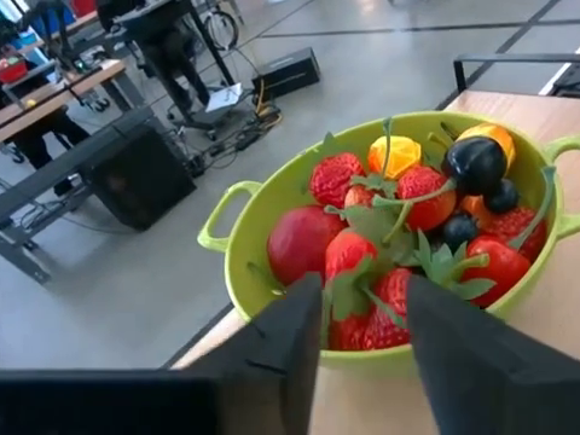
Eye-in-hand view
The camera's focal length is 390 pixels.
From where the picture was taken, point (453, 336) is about 3 inches away.
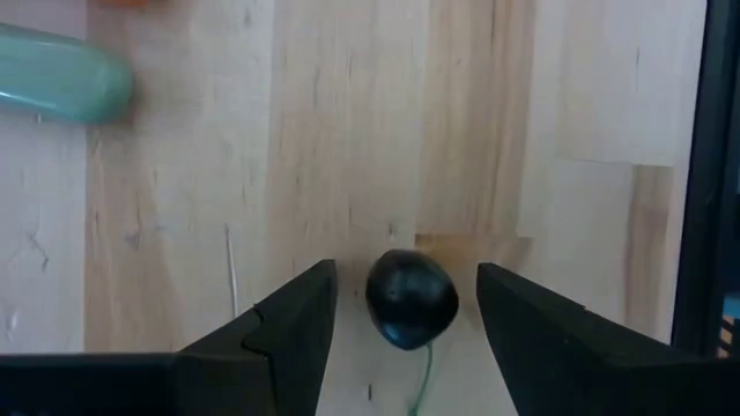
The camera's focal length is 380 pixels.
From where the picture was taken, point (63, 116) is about 3 inches away.
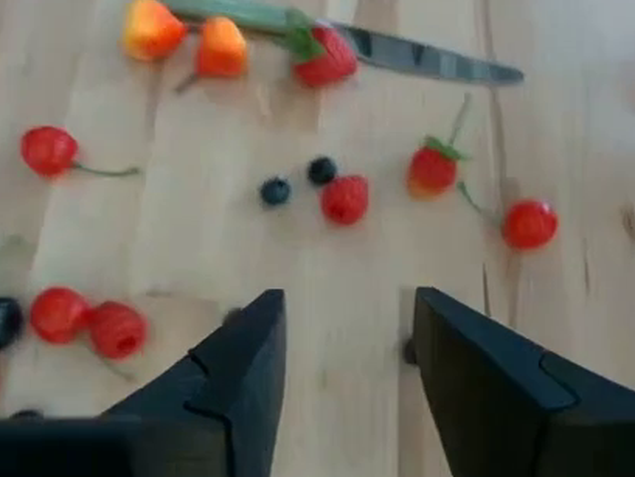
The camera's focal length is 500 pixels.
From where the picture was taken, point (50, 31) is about 11 inches away.
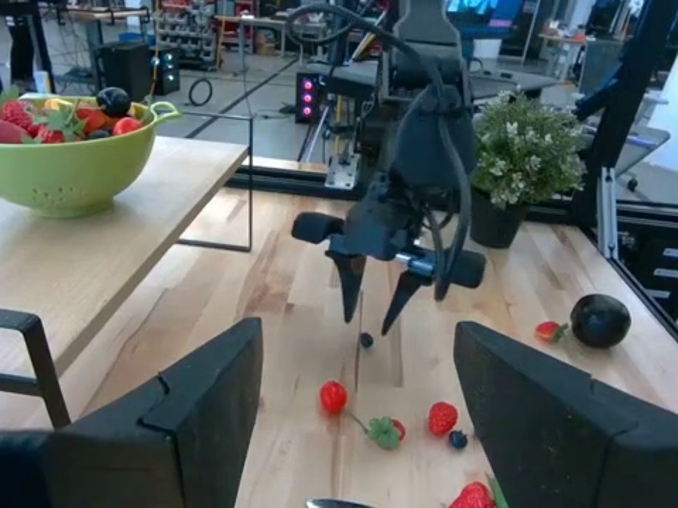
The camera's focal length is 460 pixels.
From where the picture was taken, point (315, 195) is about 27 inches away.
